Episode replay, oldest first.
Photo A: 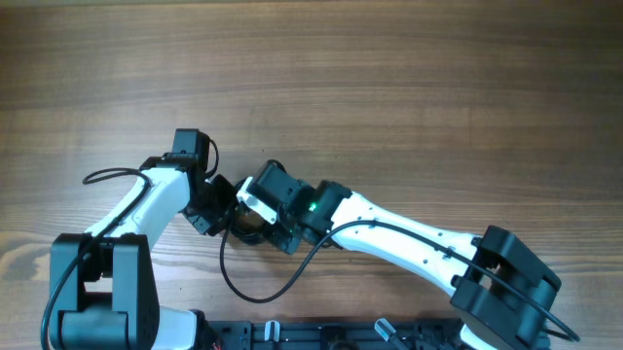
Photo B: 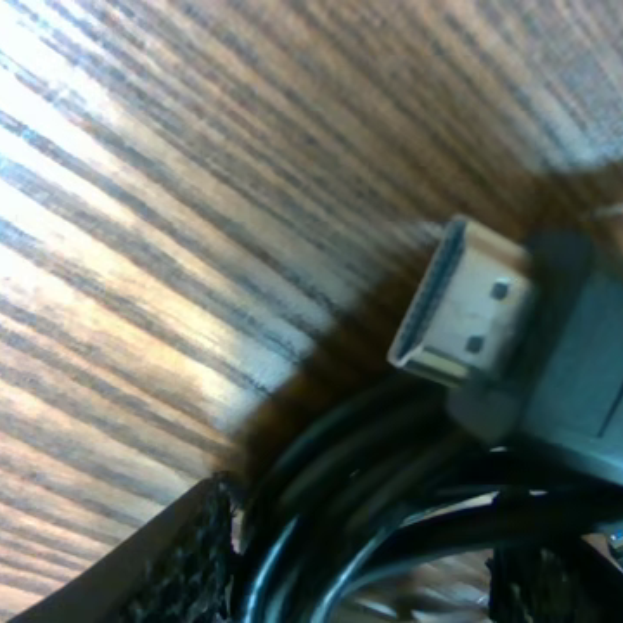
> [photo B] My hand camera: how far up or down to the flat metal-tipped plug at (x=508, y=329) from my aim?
up: 0.044 m
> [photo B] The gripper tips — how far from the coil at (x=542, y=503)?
0.033 m
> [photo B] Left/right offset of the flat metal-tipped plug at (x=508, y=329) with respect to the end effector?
right: 0.016 m
